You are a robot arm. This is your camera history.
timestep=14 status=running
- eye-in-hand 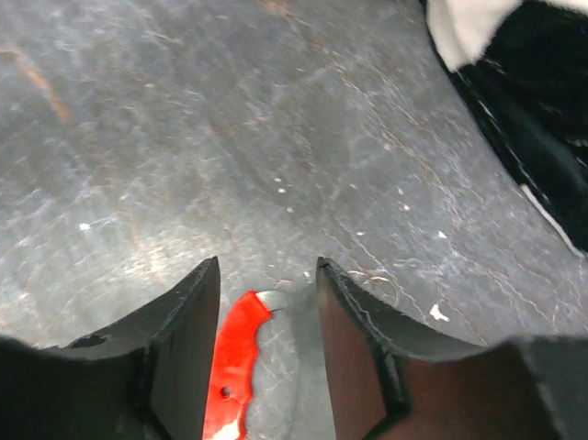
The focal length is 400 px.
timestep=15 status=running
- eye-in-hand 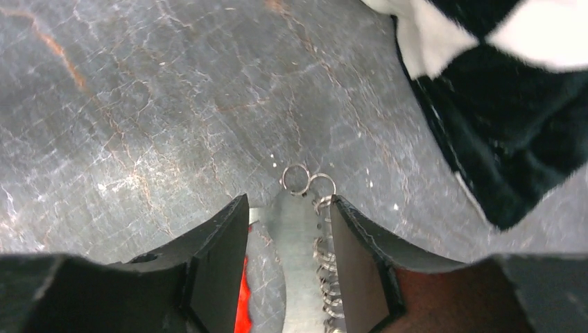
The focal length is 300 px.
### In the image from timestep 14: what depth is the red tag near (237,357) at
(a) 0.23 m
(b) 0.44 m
a

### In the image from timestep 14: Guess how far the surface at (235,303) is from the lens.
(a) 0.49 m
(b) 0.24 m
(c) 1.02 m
b

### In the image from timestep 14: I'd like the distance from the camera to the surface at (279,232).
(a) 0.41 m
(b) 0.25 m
b

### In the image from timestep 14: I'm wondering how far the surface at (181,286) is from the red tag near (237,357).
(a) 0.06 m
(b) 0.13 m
b

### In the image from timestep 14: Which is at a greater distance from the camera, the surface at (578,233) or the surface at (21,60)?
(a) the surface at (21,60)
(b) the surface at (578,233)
a

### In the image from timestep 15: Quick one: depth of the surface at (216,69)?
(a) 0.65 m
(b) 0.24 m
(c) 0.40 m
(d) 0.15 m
b

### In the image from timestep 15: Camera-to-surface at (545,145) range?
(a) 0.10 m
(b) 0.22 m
b

